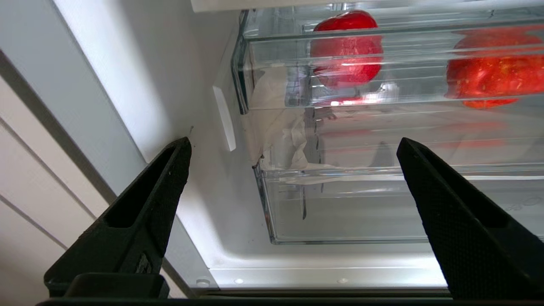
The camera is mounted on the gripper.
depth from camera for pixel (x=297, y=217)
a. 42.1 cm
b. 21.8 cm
b
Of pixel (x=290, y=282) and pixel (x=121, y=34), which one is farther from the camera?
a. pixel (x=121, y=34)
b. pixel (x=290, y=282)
b
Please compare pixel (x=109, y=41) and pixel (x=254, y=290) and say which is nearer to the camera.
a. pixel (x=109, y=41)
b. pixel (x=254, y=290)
a
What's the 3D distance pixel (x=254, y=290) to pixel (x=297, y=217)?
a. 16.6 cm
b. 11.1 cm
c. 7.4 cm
c
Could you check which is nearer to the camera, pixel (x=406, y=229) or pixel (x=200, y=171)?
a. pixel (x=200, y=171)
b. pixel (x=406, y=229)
a
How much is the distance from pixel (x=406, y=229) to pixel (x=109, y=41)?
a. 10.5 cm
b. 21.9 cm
b
